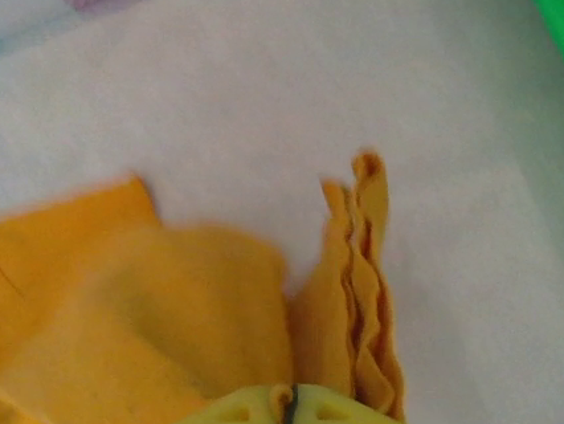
For this image, determine the depth of the spot at (273, 92). [cm] No need to be exact. Say it as you would aloud.
Answer:
Forty-two centimetres.
Now determine: the spot at (137, 163) or the spot at (474, 231), which is farther from the camera?
Answer:
The spot at (137, 163).
Which object, the spot at (31, 123) or the spot at (291, 88), has more distance to the camera?
Answer:
The spot at (31, 123).
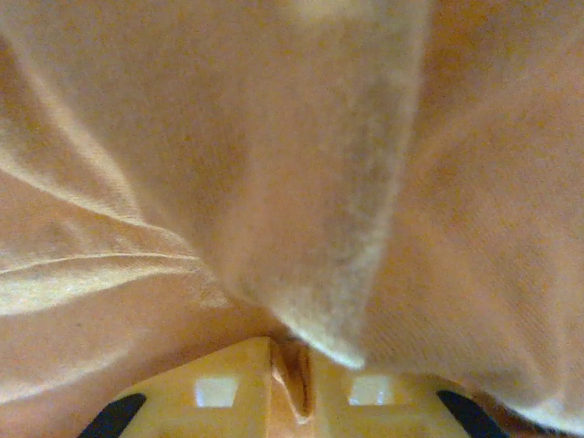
For this image, determine the depth of the spot at (260, 28). [cm] No need to be exact. Say it as you would aloud.
Answer:
Six centimetres.
Now determine: the spot at (431, 60) or the spot at (264, 321), which is farther from the camera?
Answer:
The spot at (264, 321).
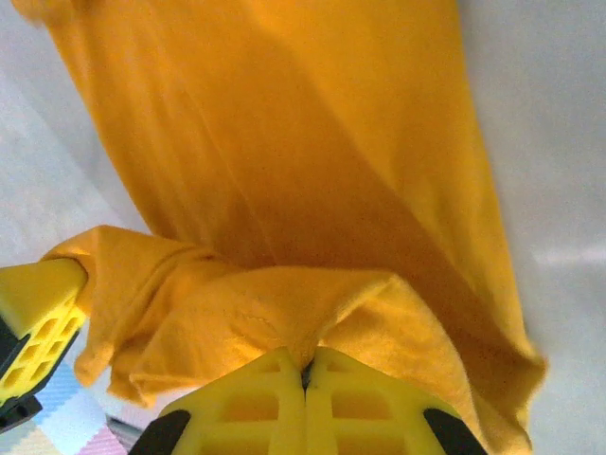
For this image, determine the depth of the spot at (501, 26). [cm] No need to be exact. Say it as you would aloud.
Answer:
Eleven centimetres.
Now determine: the spot at (546, 37) or the spot at (91, 261), which is farther from the camera?
Answer:
The spot at (91, 261).
